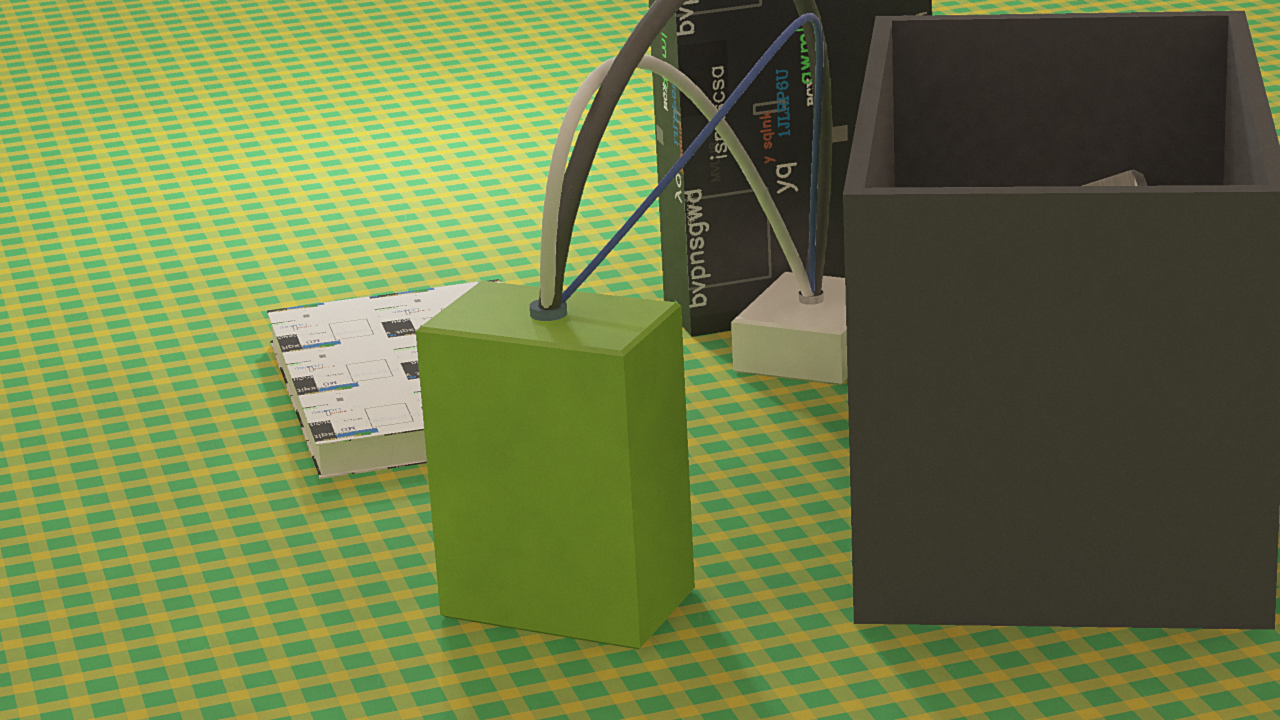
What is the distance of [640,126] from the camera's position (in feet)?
6.96

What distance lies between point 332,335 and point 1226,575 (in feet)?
1.97

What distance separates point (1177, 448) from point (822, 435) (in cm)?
30.4

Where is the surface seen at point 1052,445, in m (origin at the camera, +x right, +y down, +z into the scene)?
(0.193, 0.040, 1.317)

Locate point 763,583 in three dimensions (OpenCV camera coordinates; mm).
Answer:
(62, 112, 1411)

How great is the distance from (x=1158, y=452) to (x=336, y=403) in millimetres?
504

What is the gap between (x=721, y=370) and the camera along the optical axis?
65.75 inches

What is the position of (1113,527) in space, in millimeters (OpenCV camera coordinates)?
(223, 79, 1329)

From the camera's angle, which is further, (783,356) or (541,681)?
(783,356)

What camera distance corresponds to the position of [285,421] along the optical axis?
1.63 metres

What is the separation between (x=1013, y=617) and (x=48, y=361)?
2.224 ft

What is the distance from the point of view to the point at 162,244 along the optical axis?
1928 mm

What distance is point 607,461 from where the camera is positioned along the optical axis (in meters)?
1.32

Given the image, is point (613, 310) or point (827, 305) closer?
point (613, 310)

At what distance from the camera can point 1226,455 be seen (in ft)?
4.29

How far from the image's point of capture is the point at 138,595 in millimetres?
1434

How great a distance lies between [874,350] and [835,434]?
27.0 cm

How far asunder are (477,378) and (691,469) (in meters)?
0.24

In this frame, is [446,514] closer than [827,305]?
Yes

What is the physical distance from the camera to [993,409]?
1.31 m

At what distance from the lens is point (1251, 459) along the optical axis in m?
1.31
